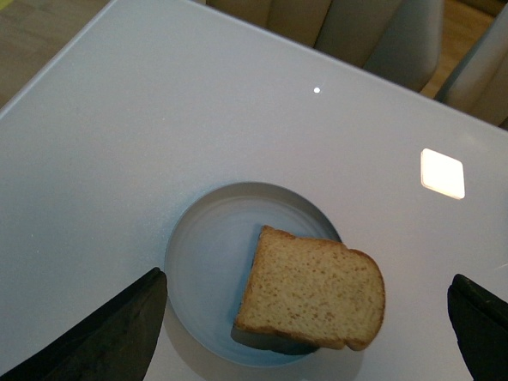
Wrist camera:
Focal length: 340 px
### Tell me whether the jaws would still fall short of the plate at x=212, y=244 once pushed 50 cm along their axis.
No

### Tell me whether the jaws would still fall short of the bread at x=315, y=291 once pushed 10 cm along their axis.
Yes

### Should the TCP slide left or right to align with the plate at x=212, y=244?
From what I can see, left.

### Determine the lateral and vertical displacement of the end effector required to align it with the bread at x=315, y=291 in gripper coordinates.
Shift 0.032 m right and 0.172 m down.

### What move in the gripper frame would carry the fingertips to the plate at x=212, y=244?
It's 0.075 m left, 0.148 m down and 0.226 m forward.

